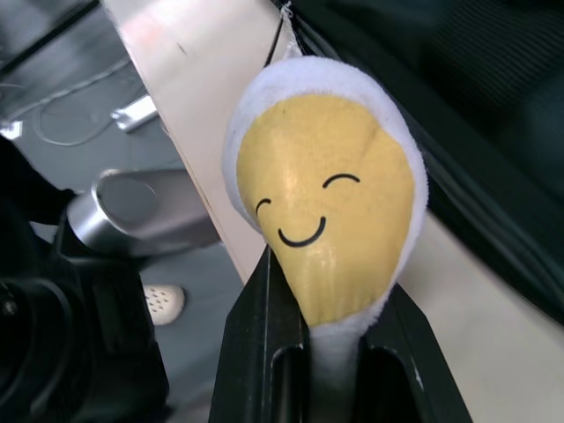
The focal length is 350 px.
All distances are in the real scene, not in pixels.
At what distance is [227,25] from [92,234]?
0.697 feet

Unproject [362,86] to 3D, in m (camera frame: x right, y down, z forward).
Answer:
(0.017, -0.025, 0.069)

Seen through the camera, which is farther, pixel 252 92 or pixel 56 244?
pixel 56 244

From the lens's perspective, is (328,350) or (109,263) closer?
(328,350)

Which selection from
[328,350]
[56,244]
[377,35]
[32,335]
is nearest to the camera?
[328,350]

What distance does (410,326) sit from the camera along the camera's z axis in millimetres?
61

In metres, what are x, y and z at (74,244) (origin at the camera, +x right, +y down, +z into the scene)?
(-0.181, 0.030, 0.302)

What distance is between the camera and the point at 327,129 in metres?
0.063

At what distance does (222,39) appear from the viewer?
22.8 cm

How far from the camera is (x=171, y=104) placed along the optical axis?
221 millimetres

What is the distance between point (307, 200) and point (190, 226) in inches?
12.95

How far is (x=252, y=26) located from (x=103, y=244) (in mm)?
227

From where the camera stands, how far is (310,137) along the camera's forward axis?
6.3cm

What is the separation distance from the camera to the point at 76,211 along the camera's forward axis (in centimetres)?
31.2

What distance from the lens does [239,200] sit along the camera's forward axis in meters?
0.077

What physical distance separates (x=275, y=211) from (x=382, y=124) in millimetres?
26

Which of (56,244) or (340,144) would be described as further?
(56,244)

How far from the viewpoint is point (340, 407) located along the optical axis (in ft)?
0.210

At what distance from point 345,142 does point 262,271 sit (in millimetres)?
30

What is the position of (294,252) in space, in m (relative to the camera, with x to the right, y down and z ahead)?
(0.003, 0.007, 0.060)

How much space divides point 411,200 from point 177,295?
91.3 centimetres

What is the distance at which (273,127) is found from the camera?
67mm

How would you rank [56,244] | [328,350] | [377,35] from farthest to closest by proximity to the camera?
[56,244] → [377,35] → [328,350]
